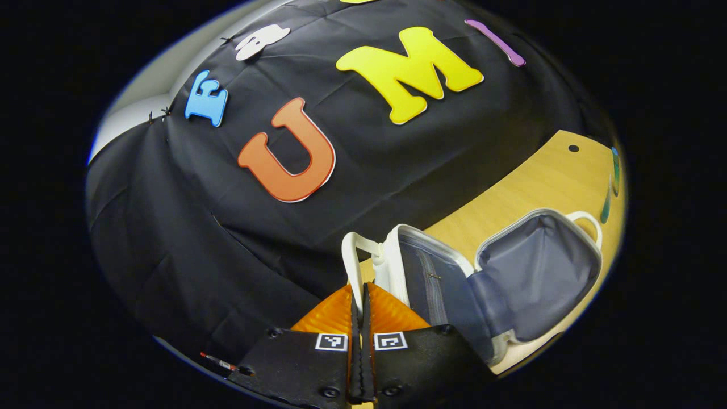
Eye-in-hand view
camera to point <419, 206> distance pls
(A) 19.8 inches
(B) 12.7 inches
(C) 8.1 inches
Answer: A
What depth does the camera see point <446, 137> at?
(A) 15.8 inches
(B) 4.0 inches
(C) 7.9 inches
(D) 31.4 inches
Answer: A
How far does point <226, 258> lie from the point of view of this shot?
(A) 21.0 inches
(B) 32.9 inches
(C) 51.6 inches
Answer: A
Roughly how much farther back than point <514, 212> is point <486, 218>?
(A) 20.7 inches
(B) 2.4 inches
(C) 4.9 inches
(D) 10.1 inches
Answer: B
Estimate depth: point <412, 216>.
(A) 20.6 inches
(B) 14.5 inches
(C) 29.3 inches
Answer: A
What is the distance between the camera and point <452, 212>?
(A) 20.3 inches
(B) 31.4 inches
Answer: A
